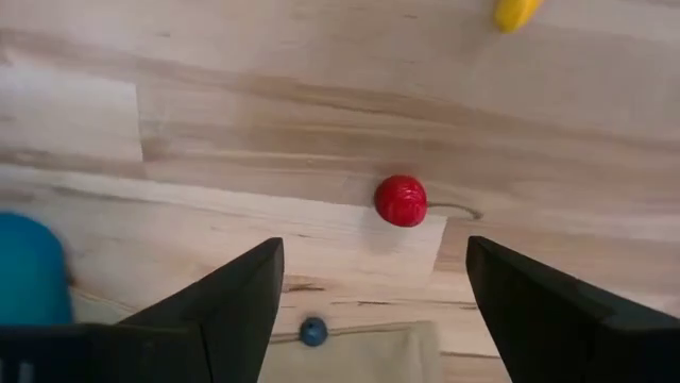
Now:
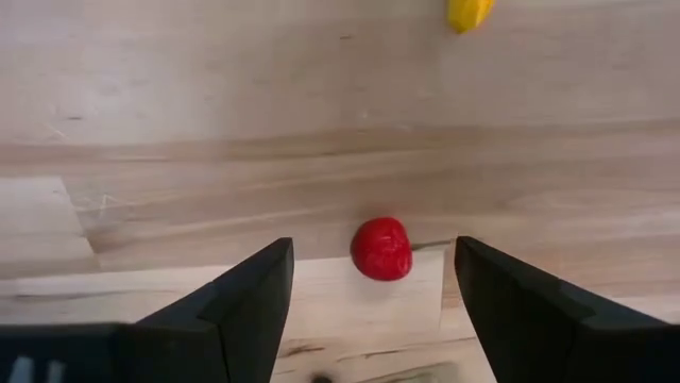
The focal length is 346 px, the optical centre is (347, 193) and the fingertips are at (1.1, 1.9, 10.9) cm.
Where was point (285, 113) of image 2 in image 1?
[345, 69]
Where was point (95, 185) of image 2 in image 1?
[162, 98]
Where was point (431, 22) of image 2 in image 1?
[480, 18]
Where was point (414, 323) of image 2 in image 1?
[408, 279]
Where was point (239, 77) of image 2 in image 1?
[317, 30]
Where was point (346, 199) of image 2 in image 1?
[378, 154]
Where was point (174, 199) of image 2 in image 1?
[229, 125]
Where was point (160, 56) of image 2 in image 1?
out of view
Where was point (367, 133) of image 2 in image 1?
[407, 100]
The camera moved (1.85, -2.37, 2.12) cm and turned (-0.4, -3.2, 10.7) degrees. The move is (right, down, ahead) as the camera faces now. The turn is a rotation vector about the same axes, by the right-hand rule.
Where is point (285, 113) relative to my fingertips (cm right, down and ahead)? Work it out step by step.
Match in image 1: (345, 69)
Lens distortion: small
Without the rotation = (345, 69) rotated by (0.4, 3.2, -10.7) degrees = (341, 67)
Shift in x = 341 - 285 = 56 px
Pixels from centre = 341 - 347 = -6 px
Depth = (focal length * move right - pixels from centre * move ahead) / shift = (346 * 1.85 - (-6) * 2.12) / 56 = (640.1 - (-12.72)) / 56 = 652.82 / 56 = 11.7 cm
Right of the camera = (x - centre x) * depth / focal length = (285 - 347) * 11.7 / 346 = -2.1 cm
Down from the camera = (y - centre y) * depth / focal length = (113 - 193) * 11.7 / 346 = -2.7 cm
From the fingertips = (right, down, depth) - fingertips = (-2.1, -2.7, 11.7) - (1.1, 1.9, 10.9) = (-3.2, -4.6, 0.8) cm
Between the fingers? no
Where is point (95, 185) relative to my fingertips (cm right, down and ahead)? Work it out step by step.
Match in image 1: (162, 98)
Lens distortion: small
Without the rotation = (162, 98) rotated by (0.4, 3.2, -10.7) degrees = (172, 131)
Shift in x = 172 - 95 = 77 px
Pixels from centre = 172 - 347 = -175 px
Depth = (focal length * move right - pixels from centre * move ahead) / shift = (346 * 1.85 - (-175) * 2.12) / 77 = (640.1 - (-371)) / 77 = 1011.1 / 77 = 13.1 cm
Right of the camera ~ -9.7 cm
Down from the camera ~ -0.3 cm
From the fingertips = (right, down, depth) - fingertips = (-9.7, -0.3, 13.1) - (1.1, 1.9, 10.9) = (-10.8, -2.2, 2.2) cm
Between the fingers? no
